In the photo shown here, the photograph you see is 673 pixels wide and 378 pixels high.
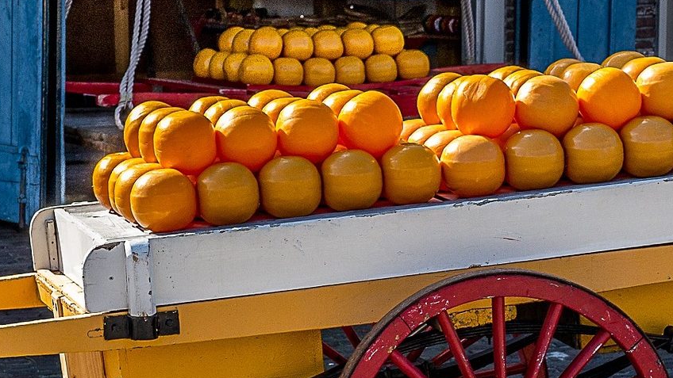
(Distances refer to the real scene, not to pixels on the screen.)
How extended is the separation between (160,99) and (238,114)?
3.18 meters

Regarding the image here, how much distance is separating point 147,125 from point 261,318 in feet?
2.12

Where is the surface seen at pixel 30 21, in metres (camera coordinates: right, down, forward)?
(-1.57, -0.86, 8.84)

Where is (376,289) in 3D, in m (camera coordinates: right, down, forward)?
(0.09, 0.22, 3.82)

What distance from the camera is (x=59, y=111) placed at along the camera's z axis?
29.8ft

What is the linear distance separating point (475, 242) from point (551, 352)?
3119mm

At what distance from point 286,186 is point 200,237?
0.27 metres

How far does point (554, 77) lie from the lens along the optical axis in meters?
4.36

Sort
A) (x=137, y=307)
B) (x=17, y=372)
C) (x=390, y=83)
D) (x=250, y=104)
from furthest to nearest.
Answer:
(x=390, y=83), (x=17, y=372), (x=250, y=104), (x=137, y=307)

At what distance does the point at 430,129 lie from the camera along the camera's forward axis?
14.2 feet

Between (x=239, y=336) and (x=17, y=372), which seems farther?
(x=17, y=372)

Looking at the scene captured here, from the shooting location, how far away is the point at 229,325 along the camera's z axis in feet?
12.1

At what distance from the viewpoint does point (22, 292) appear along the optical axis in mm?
4186

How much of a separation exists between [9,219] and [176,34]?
4216mm

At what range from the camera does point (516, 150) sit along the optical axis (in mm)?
4019

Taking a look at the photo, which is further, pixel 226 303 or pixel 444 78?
pixel 444 78

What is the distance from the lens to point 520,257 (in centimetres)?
393

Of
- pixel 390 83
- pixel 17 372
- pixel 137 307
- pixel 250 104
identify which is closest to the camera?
pixel 137 307

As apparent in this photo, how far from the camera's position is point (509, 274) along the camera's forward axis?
374 cm

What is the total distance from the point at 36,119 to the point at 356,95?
4998 mm

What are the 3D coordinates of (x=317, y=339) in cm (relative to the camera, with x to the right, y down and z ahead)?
(-4, 34, 389)

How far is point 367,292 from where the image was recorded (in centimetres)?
381

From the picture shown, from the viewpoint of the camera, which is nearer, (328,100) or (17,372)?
(328,100)
